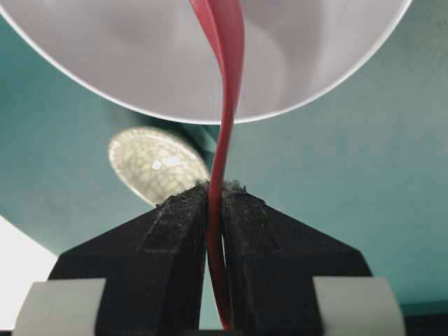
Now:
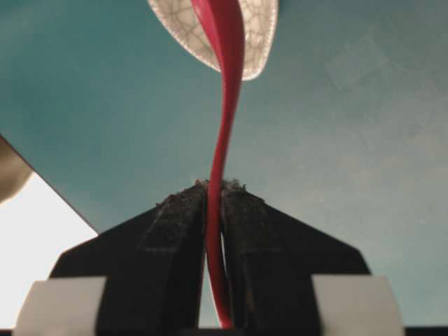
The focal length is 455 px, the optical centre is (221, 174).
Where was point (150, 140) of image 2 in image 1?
[113, 208]
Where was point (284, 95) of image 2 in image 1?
hidden
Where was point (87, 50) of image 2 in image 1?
[62, 156]
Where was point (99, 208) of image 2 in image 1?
[69, 238]
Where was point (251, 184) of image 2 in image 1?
hidden
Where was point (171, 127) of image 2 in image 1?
[130, 204]
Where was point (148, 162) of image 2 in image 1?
[110, 218]
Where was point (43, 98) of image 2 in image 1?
[23, 175]
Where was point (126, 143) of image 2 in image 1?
[93, 207]
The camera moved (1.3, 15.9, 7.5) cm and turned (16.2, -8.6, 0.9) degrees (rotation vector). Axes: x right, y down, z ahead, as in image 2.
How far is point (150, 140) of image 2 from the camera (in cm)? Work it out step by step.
In image 1: (113, 208)
Lens distortion: small
With the camera's turn undone = (113, 208) rotated by (-16.2, 8.6, -0.9) degrees = (181, 343)
Parallax in y = 343 − 140 = 203 px
Pixels from centre = 343 − 174 = 169 px
Depth = (focal length × move down − pixels from centre × move ahead) ÷ parallax = (455 × 15.9 − 169 × 7.5) ÷ 203 = (7234.5 − 1267.5) ÷ 203 = 5967 ÷ 203 = 29.4 cm
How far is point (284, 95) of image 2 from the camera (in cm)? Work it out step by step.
In image 1: hidden, so can't triangulate
Estimated depth ≈ 25.0 cm
